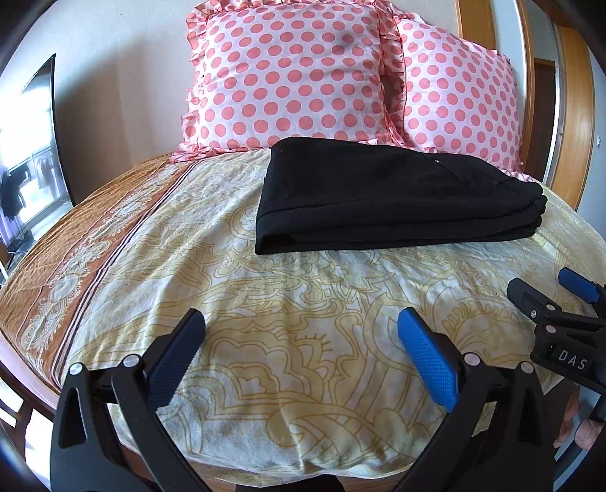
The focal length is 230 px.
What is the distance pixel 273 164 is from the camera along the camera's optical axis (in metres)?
0.230

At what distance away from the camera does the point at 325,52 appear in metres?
0.353

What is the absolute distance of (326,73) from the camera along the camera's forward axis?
370mm

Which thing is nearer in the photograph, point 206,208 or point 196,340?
point 196,340

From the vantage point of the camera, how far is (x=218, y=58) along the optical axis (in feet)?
1.163

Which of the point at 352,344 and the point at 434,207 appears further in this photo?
the point at 434,207

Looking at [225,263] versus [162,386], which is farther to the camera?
[225,263]

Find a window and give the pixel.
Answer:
(23, 159)

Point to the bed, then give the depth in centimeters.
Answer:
[303,303], 12.6 centimeters

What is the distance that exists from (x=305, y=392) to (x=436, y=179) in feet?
0.806

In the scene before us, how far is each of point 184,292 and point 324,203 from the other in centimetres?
11.4

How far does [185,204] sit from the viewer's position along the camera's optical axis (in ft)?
0.772

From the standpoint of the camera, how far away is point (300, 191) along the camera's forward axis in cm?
18.9

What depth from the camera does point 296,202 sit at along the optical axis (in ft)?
0.557

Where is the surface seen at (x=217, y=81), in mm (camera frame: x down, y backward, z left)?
(-347, -374, 177)

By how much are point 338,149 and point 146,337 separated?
0.281 meters

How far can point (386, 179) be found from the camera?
22.8cm

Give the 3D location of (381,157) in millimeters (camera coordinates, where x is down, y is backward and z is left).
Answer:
(-113, -265, -99)

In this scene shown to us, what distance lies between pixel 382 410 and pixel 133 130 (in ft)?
2.679
